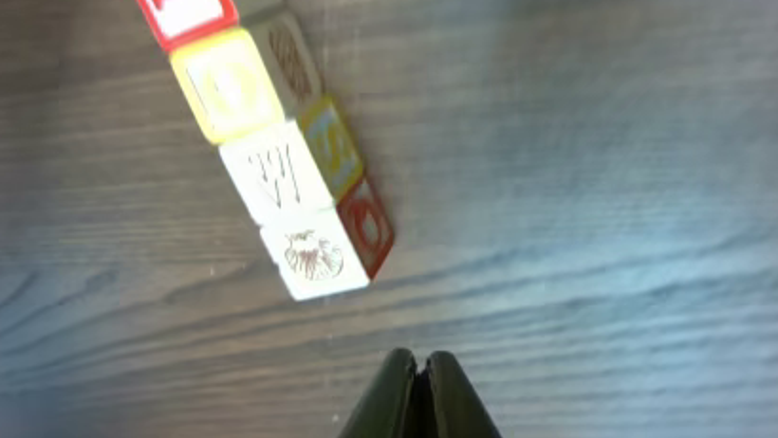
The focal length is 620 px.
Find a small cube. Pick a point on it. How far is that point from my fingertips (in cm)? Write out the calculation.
Where the fingertips would meet: pixel (416, 384), depth ≈ 9.5 cm
Small cube: pixel (329, 245), depth ≈ 19.6 cm
Forward = object depth - fingertip depth = 19.6 - 9.5 = 10.1 cm
Right of the fingertips ≈ -2.8 cm
Down from the fingertips ≈ -0.7 cm
Total distance = √(forward² + right² + down²) = √(10.1² + (-2.8)² + (-0.7)²) = 10.5 cm
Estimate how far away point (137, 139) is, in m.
0.24
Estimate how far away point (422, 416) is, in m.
0.08
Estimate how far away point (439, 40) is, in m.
0.19
